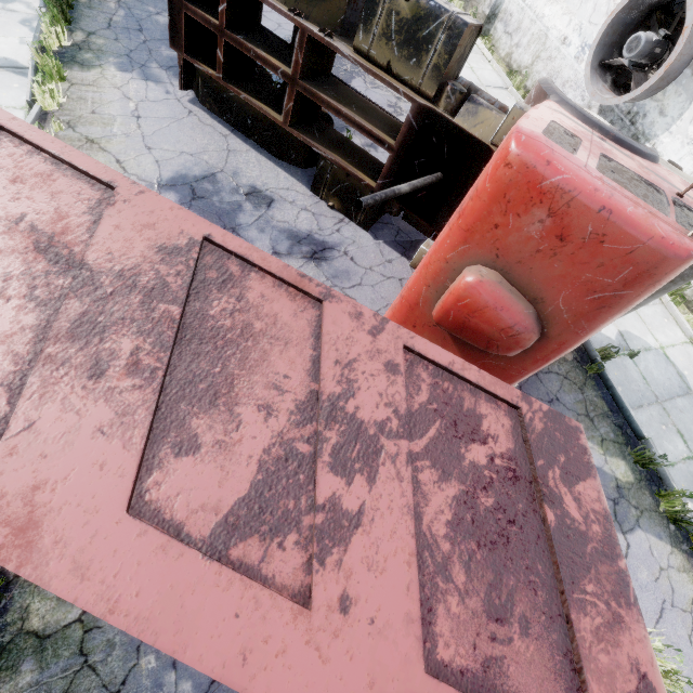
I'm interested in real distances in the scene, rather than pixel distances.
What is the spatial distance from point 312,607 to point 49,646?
12.2 ft

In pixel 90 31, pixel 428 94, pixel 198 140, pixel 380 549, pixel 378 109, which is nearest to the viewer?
pixel 380 549

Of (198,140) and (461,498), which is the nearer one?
(461,498)

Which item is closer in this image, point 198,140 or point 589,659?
point 589,659

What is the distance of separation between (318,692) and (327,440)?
0.76 meters

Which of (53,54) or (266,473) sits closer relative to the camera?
(266,473)

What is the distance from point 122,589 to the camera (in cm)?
104

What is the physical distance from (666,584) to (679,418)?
9.85ft

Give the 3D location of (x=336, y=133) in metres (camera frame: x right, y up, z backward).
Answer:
(-0.19, 3.89, -6.34)

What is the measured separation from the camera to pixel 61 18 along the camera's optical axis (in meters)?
6.58

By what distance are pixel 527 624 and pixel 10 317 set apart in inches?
90.6

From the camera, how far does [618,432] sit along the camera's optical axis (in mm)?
5867

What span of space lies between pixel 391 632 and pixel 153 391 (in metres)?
1.20

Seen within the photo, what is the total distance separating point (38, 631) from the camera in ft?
10.3

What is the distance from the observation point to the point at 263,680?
103cm

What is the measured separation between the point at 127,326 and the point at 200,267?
1.41 feet

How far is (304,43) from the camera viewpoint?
498cm

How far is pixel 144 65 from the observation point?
7.04m

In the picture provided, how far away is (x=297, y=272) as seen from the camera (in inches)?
68.5

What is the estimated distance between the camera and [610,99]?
837cm

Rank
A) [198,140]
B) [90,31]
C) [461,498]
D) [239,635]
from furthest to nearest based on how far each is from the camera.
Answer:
[90,31], [198,140], [461,498], [239,635]

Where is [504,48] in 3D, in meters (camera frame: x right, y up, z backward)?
(5.35, 10.13, -11.77)

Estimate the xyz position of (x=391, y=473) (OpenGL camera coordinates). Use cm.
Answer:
(18, -52, -141)
